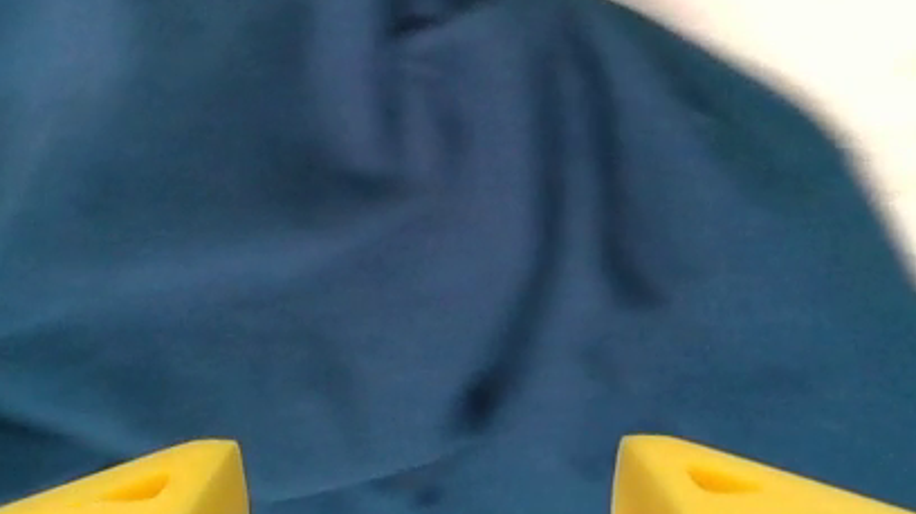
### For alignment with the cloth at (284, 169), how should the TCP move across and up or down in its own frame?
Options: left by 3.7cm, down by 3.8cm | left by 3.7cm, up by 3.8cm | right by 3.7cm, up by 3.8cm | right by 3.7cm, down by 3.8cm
left by 3.7cm, down by 3.8cm

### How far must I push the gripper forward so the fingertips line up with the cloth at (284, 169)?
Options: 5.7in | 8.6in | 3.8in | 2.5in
5.7in

